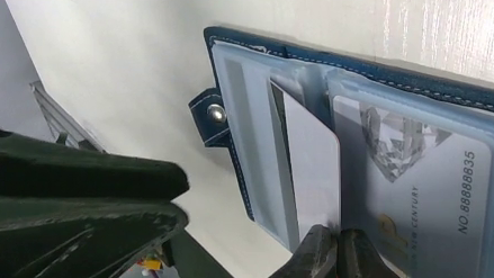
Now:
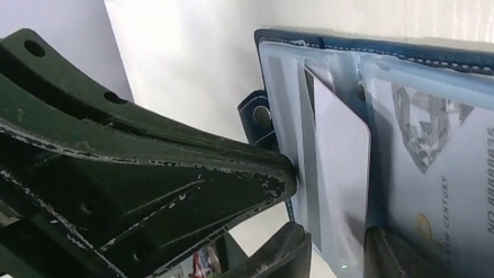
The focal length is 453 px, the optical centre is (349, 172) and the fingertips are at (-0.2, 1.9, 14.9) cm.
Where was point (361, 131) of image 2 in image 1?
[333, 143]
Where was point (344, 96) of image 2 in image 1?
[313, 107]
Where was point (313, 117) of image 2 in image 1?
[281, 126]
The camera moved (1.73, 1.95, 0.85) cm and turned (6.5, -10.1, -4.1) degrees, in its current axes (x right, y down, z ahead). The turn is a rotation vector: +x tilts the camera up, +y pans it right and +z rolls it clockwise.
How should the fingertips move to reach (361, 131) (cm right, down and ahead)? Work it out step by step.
Match in image 1: (333, 143)
Lens distortion: small
Without the rotation = (333, 143) rotated by (-6.5, 10.1, 4.1) degrees = (414, 196)
Parallax in y = 196 - 131 = 65 px
Pixels from centre = 196 - 172 = 24 px
Depth = (focal length * move down - pixels from centre * move ahead) / parallax = (453 * 1.95 - 24 * 0.85) / 65 = (883.35 - 20.4) / 65 = 862.95 / 65 = 13.3 cm
Right of the camera = (x - centre x) * depth / focal length = (361 - 349) * 13.3 / 453 = 0.4 cm
Down from the camera = (y - centre y) * depth / focal length = (131 - 172) * 13.3 / 453 = -1.2 cm
From the fingertips = (right, down, depth) - fingertips = (0.4, -1.2, 13.3) - (-0.2, 1.9, 14.9) = (0.6, -3.1, -1.6) cm
Between the fingers? no
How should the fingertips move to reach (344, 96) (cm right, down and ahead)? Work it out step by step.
Match in image 1: (313, 107)
Lens distortion: small
Without the rotation = (313, 107) rotated by (-6.5, 10.1, 4.1) degrees = (396, 159)
Parallax in y = 159 - 96 = 63 px
Pixels from centre = 159 - 172 = -13 px
Depth = (focal length * move down - pixels from centre * move ahead) / parallax = (453 * 1.95 - (-13) * 0.85) / 63 = (883.35 - (-11.05)) / 63 = 894.4 / 63 = 14.2 cm
Right of the camera = (x - centre x) * depth / focal length = (344 - 349) * 14.2 / 453 = -0.2 cm
Down from the camera = (y - centre y) * depth / focal length = (96 - 172) * 14.2 / 453 = -2.4 cm
From the fingertips = (right, down, depth) - fingertips = (-0.2, -2.4, 14.2) - (-0.2, 1.9, 14.9) = (0.0, -4.3, -0.7) cm
Between the fingers? no
